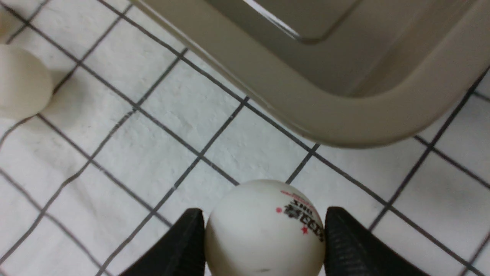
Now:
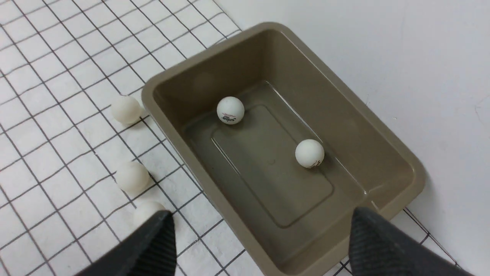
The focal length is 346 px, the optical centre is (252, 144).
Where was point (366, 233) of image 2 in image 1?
on the gripper
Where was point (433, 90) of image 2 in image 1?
out of view
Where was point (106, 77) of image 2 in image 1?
out of view
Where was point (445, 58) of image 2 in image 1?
out of view
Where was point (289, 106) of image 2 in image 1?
out of view
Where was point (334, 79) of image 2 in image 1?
out of view
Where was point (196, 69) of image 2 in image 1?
out of view
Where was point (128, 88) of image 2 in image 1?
out of view
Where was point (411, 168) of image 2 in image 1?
out of view
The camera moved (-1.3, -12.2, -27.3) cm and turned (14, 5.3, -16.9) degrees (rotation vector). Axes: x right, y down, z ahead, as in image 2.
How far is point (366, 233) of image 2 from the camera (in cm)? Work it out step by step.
Same point in image 1: it moves with the camera, so can't triangulate
Depth by eye ≈ 10.4 cm
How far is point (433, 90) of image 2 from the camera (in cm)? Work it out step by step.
Same point in image 1: out of view, so can't triangulate
Depth by eye ≈ 36.1 cm
